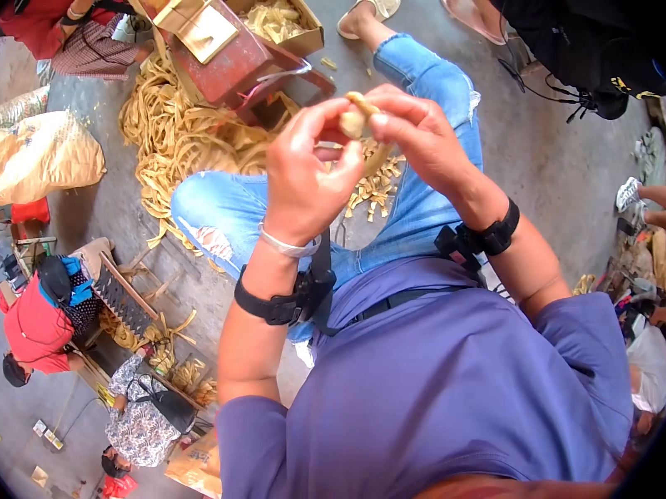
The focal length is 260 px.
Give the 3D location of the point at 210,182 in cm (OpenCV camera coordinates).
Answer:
(-17.9, -9.9, 33.8)

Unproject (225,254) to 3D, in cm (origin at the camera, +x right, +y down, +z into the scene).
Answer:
(-15.9, 0.7, 35.4)

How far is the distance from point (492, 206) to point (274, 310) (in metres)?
0.24

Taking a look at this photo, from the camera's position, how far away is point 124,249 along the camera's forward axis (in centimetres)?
97.8

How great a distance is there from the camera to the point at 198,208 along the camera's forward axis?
1.066ft

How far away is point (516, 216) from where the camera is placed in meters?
0.23

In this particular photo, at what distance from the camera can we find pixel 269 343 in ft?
0.84

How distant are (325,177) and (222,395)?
0.27 m

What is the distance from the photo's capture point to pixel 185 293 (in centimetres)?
105.5

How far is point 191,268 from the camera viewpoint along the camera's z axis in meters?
0.96

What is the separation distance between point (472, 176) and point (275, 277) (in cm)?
20.7

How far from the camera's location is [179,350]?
121.4 cm

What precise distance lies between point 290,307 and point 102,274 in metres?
0.96

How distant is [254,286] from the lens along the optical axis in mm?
226

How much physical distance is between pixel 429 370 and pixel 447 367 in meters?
0.02

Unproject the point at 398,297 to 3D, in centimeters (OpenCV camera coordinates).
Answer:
(8.9, 6.5, 33.4)

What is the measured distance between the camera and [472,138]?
352 millimetres
